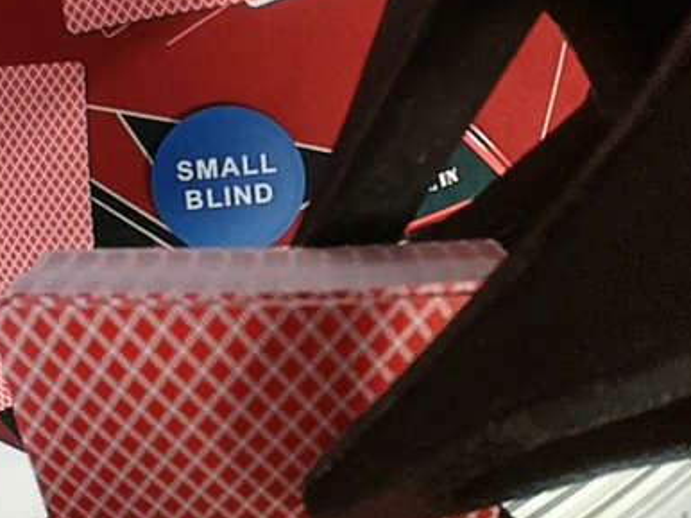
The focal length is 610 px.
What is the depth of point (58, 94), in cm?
18.2
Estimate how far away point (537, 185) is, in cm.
8.6
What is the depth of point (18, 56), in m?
0.178
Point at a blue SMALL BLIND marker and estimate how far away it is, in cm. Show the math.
Pixel: (228, 176)
Edge pixels: (153, 176), (305, 176)
Apparent size = 305 - 153 = 152 px
Real size ~ 4.8 cm
Distance = focal length * real size / apparent size = 610 * 4.8 / 152 = 19.3 cm
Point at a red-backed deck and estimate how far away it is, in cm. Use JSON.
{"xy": [260, 445], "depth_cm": 6.8}
